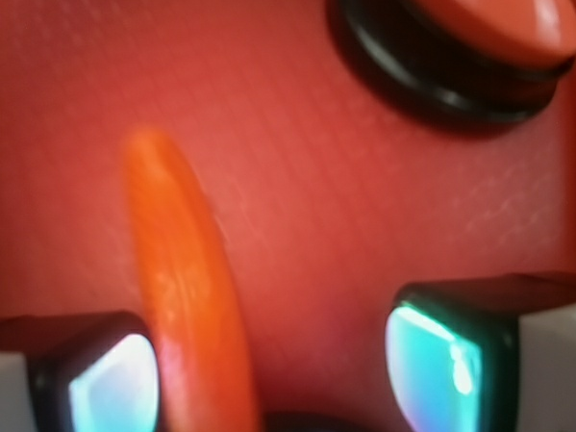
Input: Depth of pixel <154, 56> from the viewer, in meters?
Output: About 0.092 meters
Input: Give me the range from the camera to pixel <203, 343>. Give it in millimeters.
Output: About 70 millimeters
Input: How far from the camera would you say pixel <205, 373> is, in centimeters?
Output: About 6.8 centimeters
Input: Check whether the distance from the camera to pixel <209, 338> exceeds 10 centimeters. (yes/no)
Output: No
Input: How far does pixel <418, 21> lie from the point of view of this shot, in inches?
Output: About 3.0 inches
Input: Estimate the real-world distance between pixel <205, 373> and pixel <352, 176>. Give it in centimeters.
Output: About 6.5 centimeters
